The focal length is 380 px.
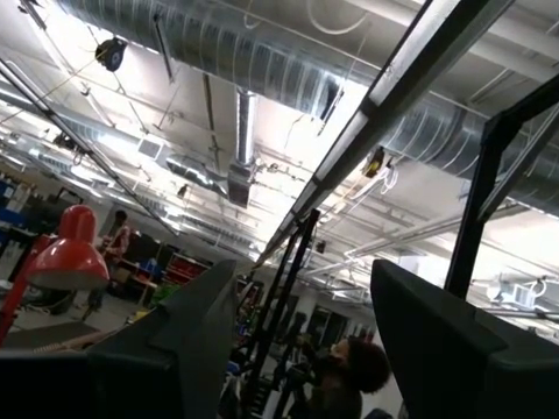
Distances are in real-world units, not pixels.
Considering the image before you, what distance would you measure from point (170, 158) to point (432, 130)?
12.754 feet

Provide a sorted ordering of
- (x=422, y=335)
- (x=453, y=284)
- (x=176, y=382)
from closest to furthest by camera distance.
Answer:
1. (x=176, y=382)
2. (x=422, y=335)
3. (x=453, y=284)

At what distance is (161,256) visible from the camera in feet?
19.07

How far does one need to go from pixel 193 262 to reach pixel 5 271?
2540mm

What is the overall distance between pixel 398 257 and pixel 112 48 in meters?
4.42

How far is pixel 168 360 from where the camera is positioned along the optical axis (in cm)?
5.5

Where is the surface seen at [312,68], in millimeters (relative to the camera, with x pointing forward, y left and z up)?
(2362, -207, 884)

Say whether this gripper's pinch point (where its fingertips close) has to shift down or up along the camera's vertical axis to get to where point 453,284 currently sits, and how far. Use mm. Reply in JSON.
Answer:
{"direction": "down", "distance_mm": 131}

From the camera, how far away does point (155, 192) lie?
5919mm

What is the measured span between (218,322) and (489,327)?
0.170ft

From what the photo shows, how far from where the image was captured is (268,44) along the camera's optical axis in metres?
2.33

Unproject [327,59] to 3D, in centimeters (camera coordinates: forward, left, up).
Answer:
(236.1, -30.1, 93.5)

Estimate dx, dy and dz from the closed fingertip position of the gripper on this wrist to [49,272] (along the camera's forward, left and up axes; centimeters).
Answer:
(47.8, 37.3, -8.0)

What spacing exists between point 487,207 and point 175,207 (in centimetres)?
557.1

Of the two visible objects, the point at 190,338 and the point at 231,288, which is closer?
the point at 190,338

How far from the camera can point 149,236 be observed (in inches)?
236.00

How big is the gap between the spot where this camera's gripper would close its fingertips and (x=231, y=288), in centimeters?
2.9

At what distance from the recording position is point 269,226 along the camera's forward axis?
6.11 m

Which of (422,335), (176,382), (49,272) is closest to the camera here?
(176,382)

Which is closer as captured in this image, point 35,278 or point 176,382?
point 176,382

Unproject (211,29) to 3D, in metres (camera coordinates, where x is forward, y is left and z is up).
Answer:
(2.344, 0.425, 1.121)

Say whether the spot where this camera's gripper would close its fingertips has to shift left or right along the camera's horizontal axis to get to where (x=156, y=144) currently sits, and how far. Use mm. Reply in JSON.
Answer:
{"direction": "left", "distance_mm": 1764}

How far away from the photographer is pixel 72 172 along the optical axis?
5.74 m

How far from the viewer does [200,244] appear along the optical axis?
6.07 metres

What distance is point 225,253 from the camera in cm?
607.4

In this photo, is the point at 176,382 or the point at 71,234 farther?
the point at 71,234

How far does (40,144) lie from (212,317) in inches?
259.07
